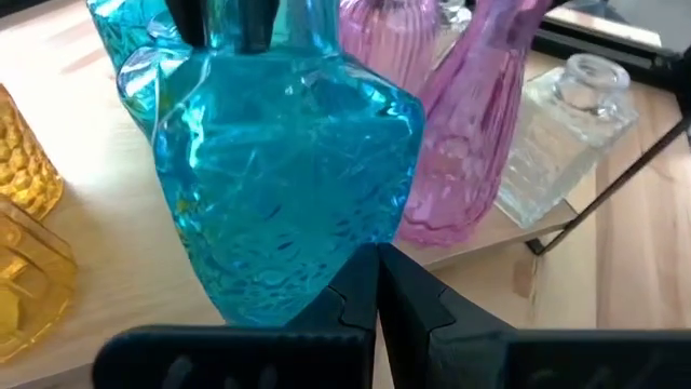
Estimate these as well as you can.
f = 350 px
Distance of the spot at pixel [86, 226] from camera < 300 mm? yes
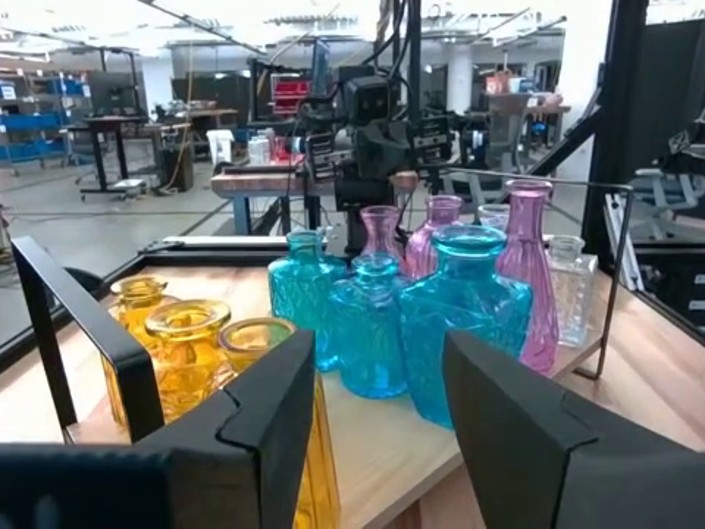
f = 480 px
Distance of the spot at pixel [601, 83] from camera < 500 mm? no
